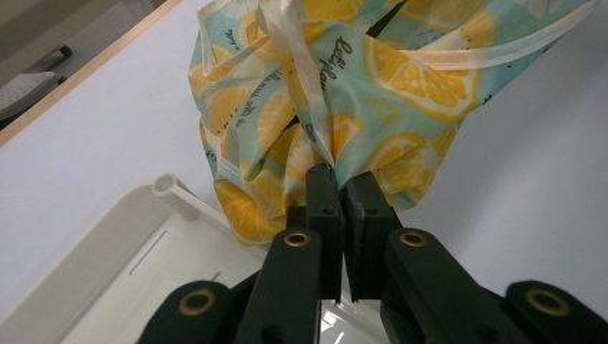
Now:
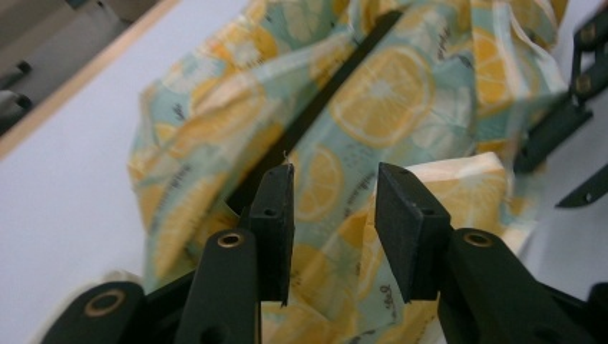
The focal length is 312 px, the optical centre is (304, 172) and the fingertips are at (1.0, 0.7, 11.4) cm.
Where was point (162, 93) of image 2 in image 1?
[216, 15]
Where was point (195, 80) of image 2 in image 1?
[247, 6]
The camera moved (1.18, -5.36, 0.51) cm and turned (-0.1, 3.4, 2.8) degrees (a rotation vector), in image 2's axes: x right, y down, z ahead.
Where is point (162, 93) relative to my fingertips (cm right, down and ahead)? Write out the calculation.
In image 1: (216, 15)
Lens distortion: small
Corrected for the turn = (216, 15) rotated by (0.1, -3.4, -2.8) degrees = (188, 16)
Disparity in y = 16 - 93 = -77 px
Pixels from centre = 16 - 172 = -156 px
Depth = (focal length * move down - pixels from centre * move ahead) / disparity = (312 * (-5.36) - (-156) * 0.51) / (-77) = (-1672.32 - (-79.56)) / (-77) = -1592.76 / (-77) = 20.7 cm
Right of the camera = (x - centre x) * depth / focal length = (162 - 304) * 20.7 / 312 = -9.4 cm
Down from the camera = (y - centre y) * depth / focal length = (93 - 172) * 20.7 / 312 = -5.2 cm
Offset = (right, down, depth) - fingertips = (-9.4, -5.2, 20.7) - (1.0, 0.7, 11.4) = (-10.4, -5.9, 9.3) cm
If I closed now, would that point be between the fingertips? no
